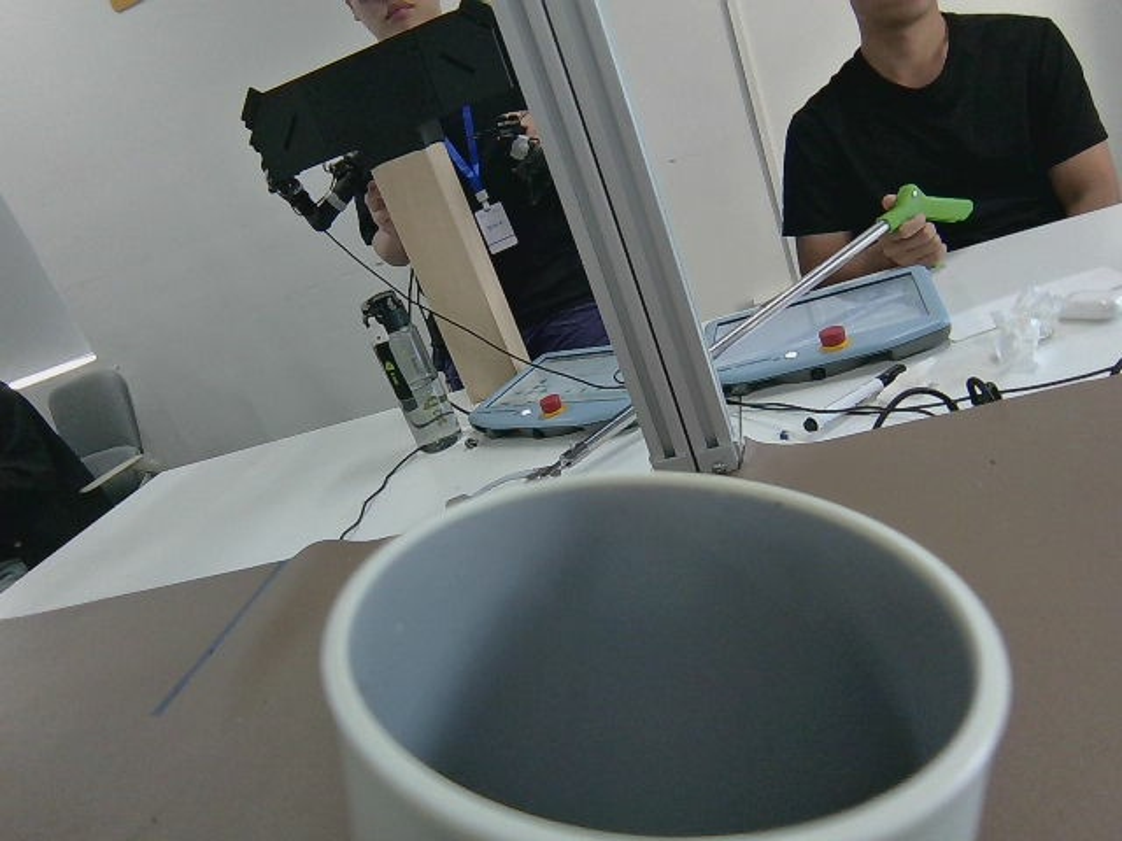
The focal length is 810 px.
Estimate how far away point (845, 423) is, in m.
0.817
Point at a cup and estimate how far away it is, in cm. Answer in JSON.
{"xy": [663, 656], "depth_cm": 15.3}
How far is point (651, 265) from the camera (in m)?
0.535
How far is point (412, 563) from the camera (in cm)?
13.0
